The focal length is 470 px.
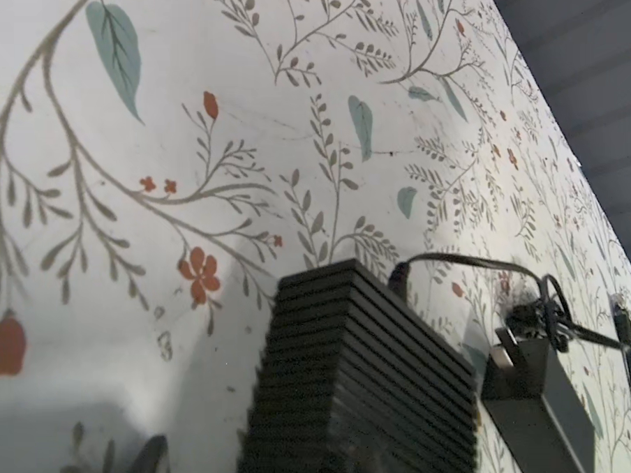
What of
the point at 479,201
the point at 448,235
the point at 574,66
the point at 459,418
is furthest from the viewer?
the point at 574,66

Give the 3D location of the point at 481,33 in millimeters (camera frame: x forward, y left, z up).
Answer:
(423, -144, 169)

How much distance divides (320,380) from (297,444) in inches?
0.55

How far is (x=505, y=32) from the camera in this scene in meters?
0.501

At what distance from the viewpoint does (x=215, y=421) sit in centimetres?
11.4

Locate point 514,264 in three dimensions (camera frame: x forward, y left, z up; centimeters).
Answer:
(30.6, -11.8, -1.4)

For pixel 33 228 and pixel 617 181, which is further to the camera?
pixel 617 181

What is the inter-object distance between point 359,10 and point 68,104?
0.597 ft

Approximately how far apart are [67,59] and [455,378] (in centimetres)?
13.8

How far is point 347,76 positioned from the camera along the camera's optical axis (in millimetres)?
213

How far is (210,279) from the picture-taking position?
12.4 centimetres

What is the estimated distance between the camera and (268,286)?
0.140m

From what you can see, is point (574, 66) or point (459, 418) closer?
point (459, 418)

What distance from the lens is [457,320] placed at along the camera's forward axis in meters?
0.228

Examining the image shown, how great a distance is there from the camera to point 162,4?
0.443ft

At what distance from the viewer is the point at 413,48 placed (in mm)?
287

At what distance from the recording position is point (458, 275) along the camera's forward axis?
0.241 metres

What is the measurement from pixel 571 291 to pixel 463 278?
0.608ft

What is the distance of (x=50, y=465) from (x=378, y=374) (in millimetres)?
77

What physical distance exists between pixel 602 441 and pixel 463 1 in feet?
1.070

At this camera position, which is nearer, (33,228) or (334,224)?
(33,228)

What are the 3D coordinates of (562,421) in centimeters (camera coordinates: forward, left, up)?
(21.7, -10.1, -7.0)

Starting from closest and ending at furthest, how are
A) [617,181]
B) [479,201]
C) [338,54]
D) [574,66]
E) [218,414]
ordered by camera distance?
1. [218,414]
2. [338,54]
3. [479,201]
4. [574,66]
5. [617,181]
